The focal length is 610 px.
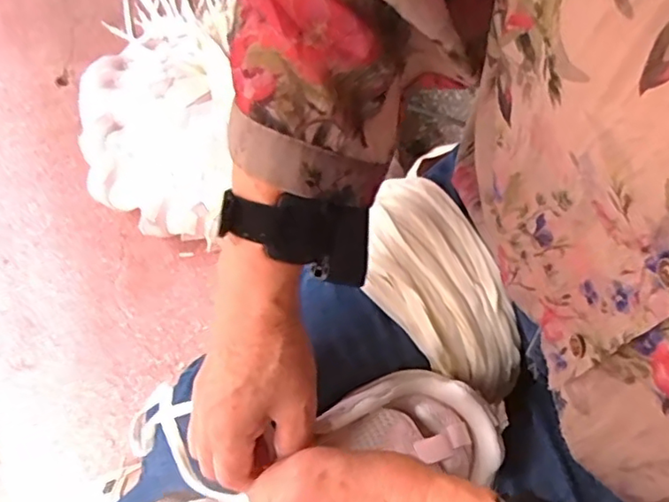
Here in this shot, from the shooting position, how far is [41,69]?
103.9 centimetres

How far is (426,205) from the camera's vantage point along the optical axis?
0.436m

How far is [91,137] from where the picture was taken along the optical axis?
0.859 metres

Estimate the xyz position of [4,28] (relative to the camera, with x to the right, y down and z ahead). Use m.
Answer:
(-0.554, -0.373, 1.077)

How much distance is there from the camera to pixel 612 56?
185mm

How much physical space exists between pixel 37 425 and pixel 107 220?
12.24 inches

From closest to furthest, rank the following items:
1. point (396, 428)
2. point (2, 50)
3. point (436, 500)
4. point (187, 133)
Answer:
1. point (436, 500)
2. point (396, 428)
3. point (187, 133)
4. point (2, 50)

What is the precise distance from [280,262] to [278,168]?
4.8 cm

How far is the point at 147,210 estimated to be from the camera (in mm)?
866

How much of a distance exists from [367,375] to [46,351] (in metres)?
0.642

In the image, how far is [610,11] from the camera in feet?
0.590

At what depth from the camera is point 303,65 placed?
282 millimetres

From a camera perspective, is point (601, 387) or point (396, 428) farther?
point (396, 428)

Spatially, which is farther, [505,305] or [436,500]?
[505,305]

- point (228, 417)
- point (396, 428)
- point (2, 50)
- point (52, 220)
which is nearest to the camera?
point (228, 417)

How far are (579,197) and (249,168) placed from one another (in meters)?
0.158

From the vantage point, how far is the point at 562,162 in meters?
0.228

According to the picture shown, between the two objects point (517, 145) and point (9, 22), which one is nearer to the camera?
point (517, 145)

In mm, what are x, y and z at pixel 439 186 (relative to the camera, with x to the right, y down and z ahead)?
(80, -49, 456)

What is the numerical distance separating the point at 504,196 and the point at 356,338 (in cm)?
15.6

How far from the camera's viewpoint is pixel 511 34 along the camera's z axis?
0.239 meters

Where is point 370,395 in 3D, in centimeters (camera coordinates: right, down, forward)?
(2.3, 9.3, 38.6)

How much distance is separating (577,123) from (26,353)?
0.872m
